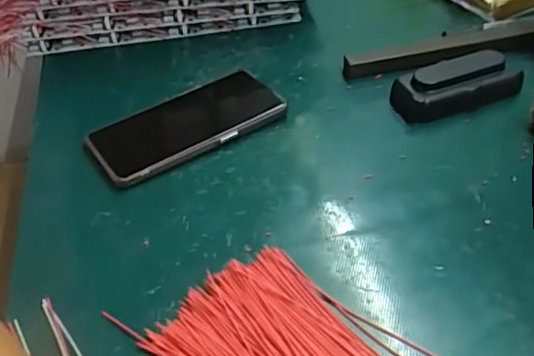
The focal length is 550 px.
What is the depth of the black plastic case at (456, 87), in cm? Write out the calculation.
Opposite edges: (390, 106), (521, 70)
Physical span ≈ 11.6 cm
Span in the image = √((521 - 390)² + (106 - 70)²) = 136 px
Distance = focal length · physical span / span in the image = 550 · 11.6 / 136 = 46.9 cm
